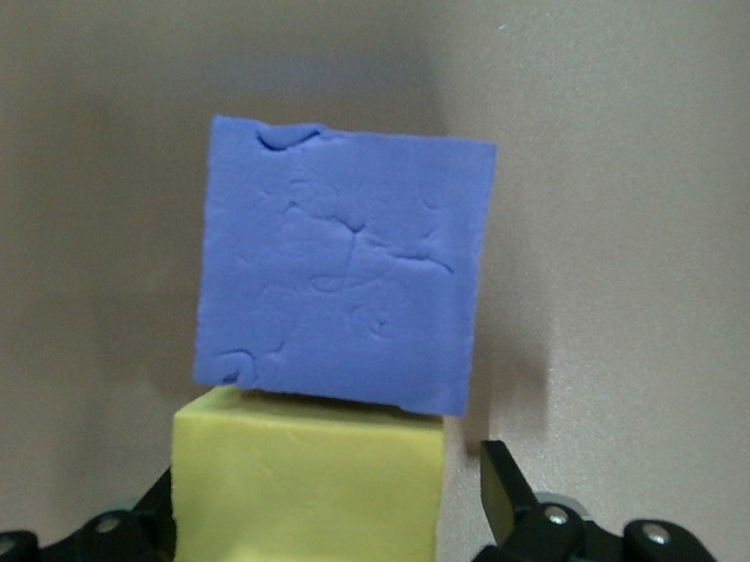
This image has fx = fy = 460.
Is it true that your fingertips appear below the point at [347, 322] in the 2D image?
yes

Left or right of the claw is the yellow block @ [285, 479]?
left

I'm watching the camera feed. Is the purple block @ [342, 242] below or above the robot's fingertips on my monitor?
above

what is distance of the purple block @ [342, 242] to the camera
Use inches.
3.8

